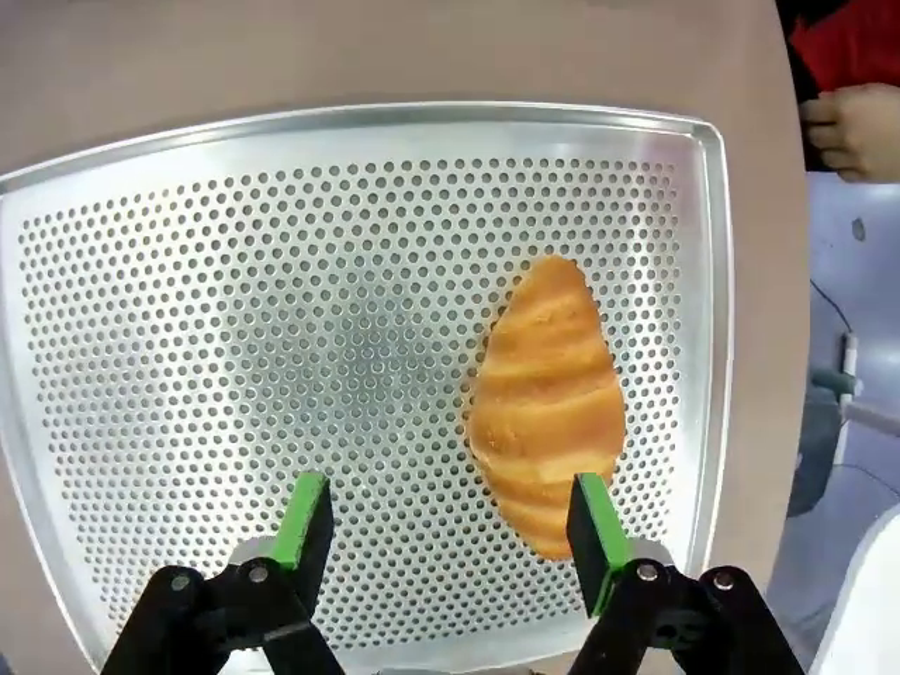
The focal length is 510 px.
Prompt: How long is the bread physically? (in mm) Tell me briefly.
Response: In the real world, the longest dimension of the bread is about 114 mm.

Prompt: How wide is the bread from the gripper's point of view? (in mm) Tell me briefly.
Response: For the bread, the width is 68 mm.

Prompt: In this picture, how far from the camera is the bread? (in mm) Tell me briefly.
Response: The camera sees the bread at a depth of 203 mm.

